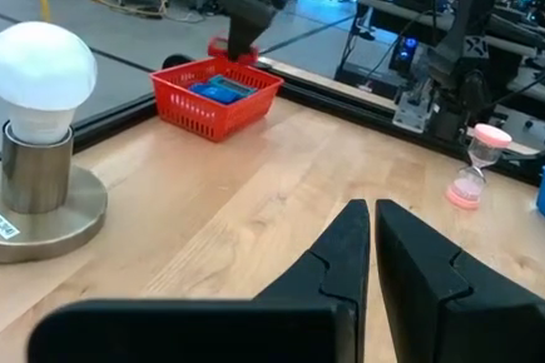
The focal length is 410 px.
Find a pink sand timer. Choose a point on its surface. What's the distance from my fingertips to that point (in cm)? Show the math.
Where the fingertips would meet: at (369, 213), depth ≈ 11.0 cm
Pink sand timer: at (491, 138), depth ≈ 46.9 cm
Forward = object depth − fingertip depth = 46.9 − 11.0 = 35.9 cm
Right of the fingertips ≈ 17.5 cm
Down from the fingertips ≈ -2.4 cm
Distance = √(forward² + right² + down²) = √(35.9² + 17.5² + (-2.4)²) = 40.0 cm
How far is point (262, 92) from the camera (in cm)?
52.4
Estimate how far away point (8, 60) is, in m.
0.235
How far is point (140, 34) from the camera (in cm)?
331.3
